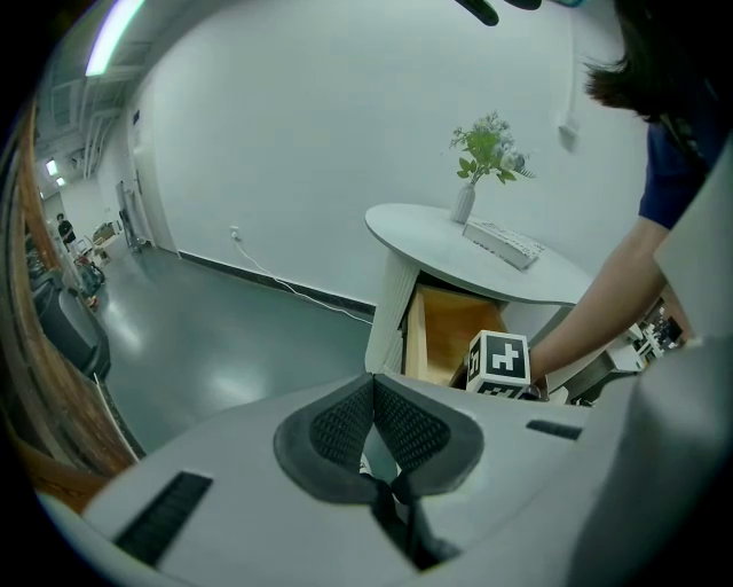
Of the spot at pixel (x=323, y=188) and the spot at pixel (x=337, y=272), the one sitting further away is the spot at pixel (x=337, y=272).
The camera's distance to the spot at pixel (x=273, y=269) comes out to 44.2 inches.
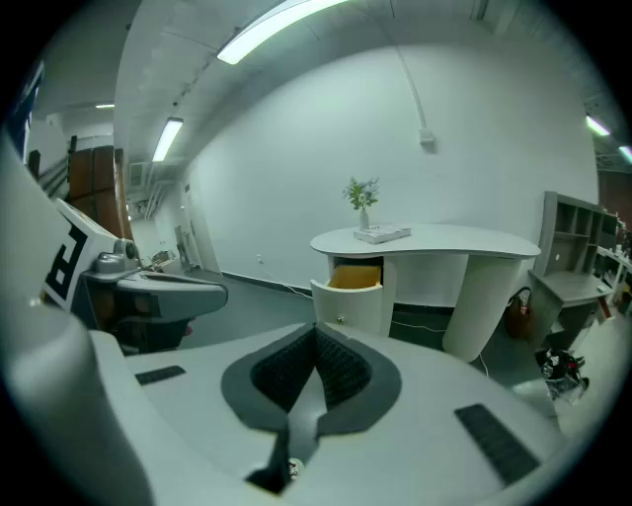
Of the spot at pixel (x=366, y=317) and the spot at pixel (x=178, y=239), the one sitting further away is the spot at pixel (x=178, y=239).
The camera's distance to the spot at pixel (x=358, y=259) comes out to 29.8 inches.
